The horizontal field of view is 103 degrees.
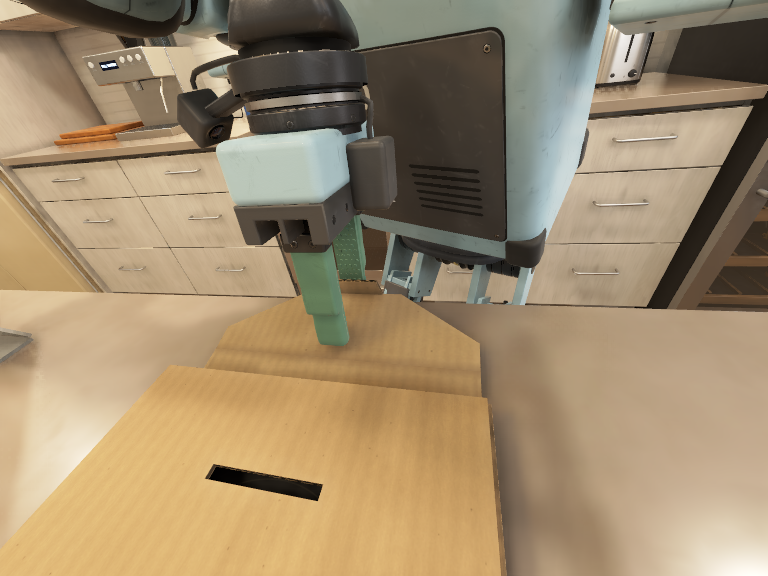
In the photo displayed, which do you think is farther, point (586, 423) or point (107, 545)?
point (586, 423)

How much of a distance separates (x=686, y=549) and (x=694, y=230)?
4.803ft

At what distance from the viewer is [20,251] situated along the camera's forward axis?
1733 millimetres

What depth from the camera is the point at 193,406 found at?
0.171 m

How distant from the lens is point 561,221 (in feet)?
3.852

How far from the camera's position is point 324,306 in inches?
7.42

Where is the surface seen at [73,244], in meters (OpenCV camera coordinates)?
(-1.791, -0.251, 1.752)

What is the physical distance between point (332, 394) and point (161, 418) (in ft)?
0.311

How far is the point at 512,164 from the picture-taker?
30.4 centimetres

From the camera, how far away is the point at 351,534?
0.382ft

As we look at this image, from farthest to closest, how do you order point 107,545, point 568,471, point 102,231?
point 102,231
point 568,471
point 107,545

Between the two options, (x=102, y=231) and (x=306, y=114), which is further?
(x=102, y=231)

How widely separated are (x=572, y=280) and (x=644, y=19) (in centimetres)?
131.7

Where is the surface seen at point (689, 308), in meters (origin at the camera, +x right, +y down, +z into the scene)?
(1.202, 0.081, 1.195)

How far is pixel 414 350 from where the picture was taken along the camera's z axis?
210 mm

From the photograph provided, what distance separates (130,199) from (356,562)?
191.0 cm

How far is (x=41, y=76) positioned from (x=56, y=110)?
0.156 meters

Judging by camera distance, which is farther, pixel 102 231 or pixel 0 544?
pixel 102 231

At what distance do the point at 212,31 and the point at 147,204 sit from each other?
144.5 centimetres

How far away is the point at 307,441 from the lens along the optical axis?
14.7 cm

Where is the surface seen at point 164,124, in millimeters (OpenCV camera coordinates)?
(-1114, -830, 1541)

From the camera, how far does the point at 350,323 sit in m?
0.233

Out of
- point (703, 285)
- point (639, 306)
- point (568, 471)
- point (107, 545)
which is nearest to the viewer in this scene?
point (107, 545)
